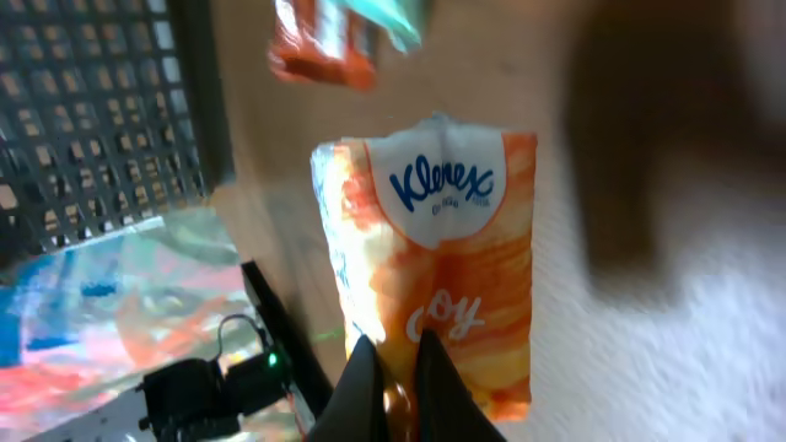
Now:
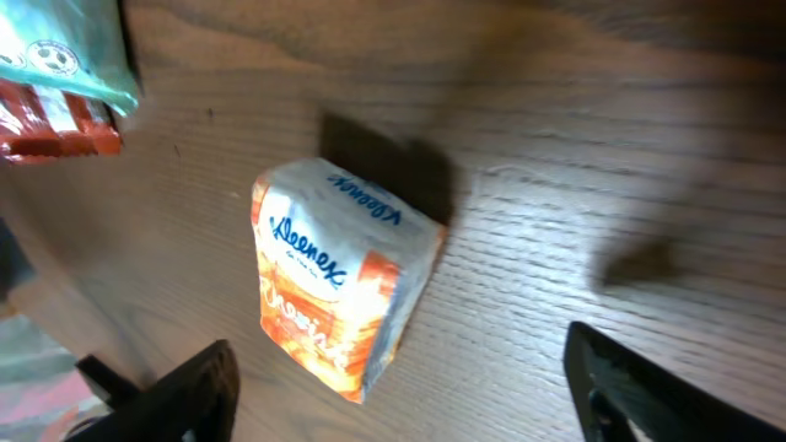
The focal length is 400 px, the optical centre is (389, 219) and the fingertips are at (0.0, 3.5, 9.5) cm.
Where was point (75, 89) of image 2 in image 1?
[368, 11]
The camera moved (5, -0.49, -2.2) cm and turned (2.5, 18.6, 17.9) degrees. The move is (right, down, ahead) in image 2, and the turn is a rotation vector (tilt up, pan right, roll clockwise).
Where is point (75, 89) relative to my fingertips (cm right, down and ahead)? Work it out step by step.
In image 1: (368, 11)
Lens distortion: small
Corrected for the turn = (368, 11) rotated by (-2.5, -18.6, -17.9) degrees = (167, 52)
Disparity in x = 167 - 75 = 92 px
Pixels from centre = 167 - 389 = -222 px
Depth = (focal length · move right - pixels from centre · move ahead) / disparity = (400 · 5 - (-222) · (-2.2)) / 92 = (2000 - 488.4) / 92 = 1511.6 / 92 = 16.4 cm
Right of the camera ≈ -13.1 cm
Down from the camera ≈ -5.4 cm
Offset = (right, down, depth) - fingertips = (-13.1, -5.4, 16.4) - (0.0, 3.5, 9.5) = (-13.1, -8.9, 6.9) cm
Between the fingers? no
